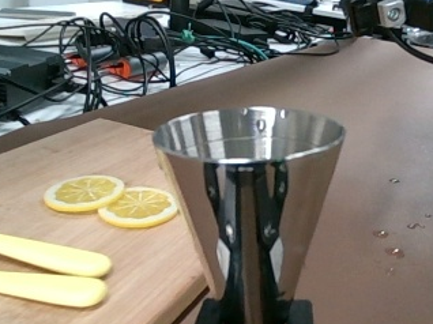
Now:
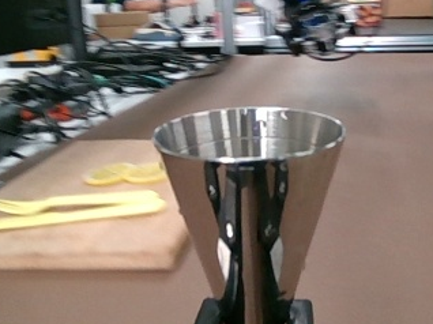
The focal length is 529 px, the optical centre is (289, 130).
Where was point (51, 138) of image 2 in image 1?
[84, 102]
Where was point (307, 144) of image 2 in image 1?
moved
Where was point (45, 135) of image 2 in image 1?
[78, 98]
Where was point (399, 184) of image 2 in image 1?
out of view
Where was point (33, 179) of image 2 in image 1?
out of view
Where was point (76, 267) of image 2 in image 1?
out of view
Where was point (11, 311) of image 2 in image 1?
out of view
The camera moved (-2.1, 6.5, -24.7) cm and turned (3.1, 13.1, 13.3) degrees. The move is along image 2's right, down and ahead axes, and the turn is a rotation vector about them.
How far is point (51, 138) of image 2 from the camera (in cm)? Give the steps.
In image 1: (84, 102)
Lens distortion: small
With the camera's turn undone = (84, 102) rotated by (-3.1, -13.1, -13.3) degrees = (-68, 198)
Shift in x = -68 - 51 = -119 px
Pixels from centre = -68 - 289 = -357 px
Depth = (focal length * move right - pixels from centre * move ahead) / shift = (529 * (-2.1) - (-357) * (-24.7)) / (-119) = (-1110.9 - 8817.9) / (-119) = -9928.8 / (-119) = 83.4 cm
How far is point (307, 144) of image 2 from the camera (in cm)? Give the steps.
In image 1: it moved, so can't triangulate
Estimated depth ~ 13.5 cm
